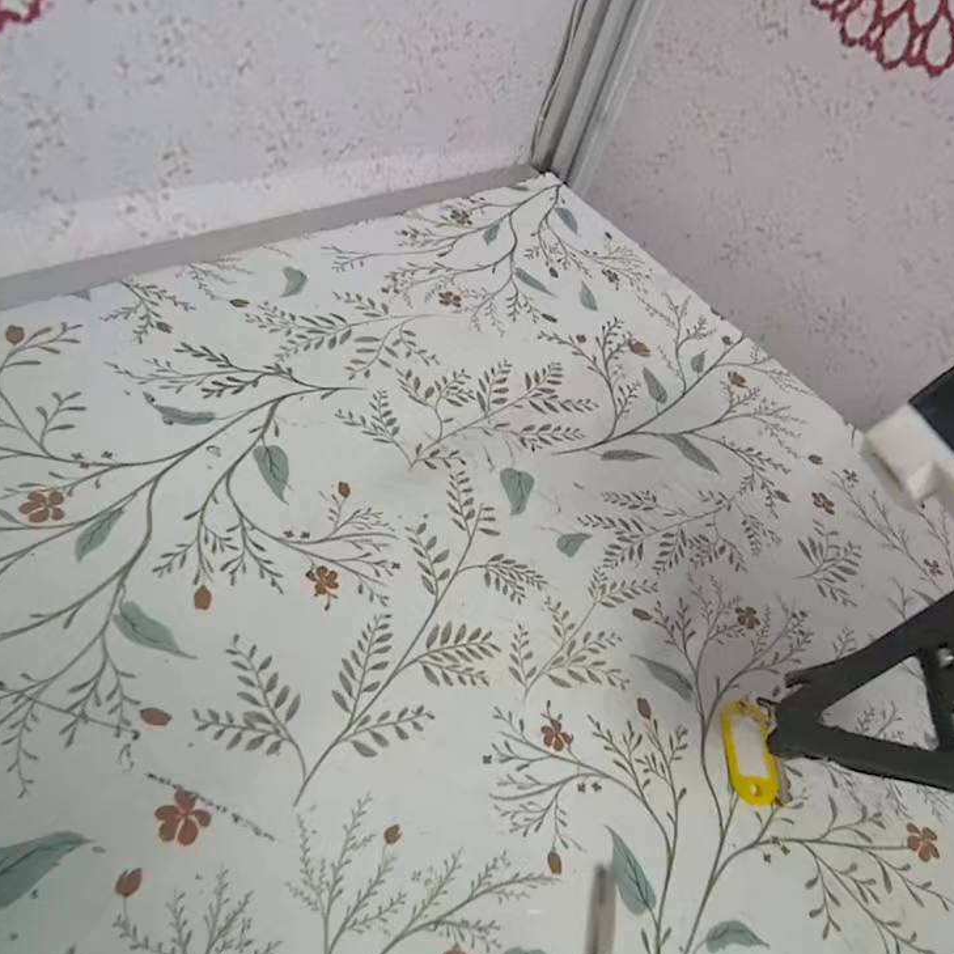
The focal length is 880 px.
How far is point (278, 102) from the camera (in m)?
0.504
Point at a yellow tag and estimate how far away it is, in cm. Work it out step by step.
Position in the image: (755, 785)
Edge pixels: (738, 700), (761, 807)
Apparent size = sqrt((761 - 738)**2 + (807 - 700)**2) = 109 px
Real size ~ 4.7 cm
Distance = focal length * real size / apparent size = 880 * 4.7 / 109 = 37.9 cm
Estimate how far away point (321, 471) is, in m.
0.403
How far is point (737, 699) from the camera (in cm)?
41.7
